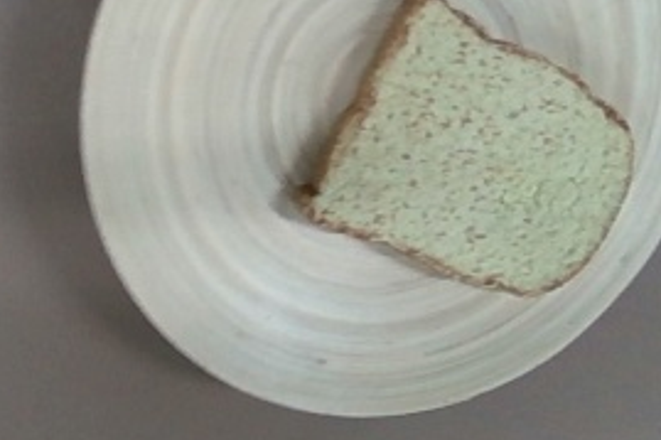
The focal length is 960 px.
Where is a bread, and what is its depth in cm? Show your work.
Pixel: (473, 156)
Edges: (422, 264), (537, 58)
Apparent size = √((537 - 422)² + (264 - 58)²) = 236 px
True size ≈ 10.9 cm
Depth = focal length × true size / apparent size = 960 × 10.9 / 236 = 44.3 cm
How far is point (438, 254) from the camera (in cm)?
45.4
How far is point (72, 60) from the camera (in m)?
0.418
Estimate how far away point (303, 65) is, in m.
0.435
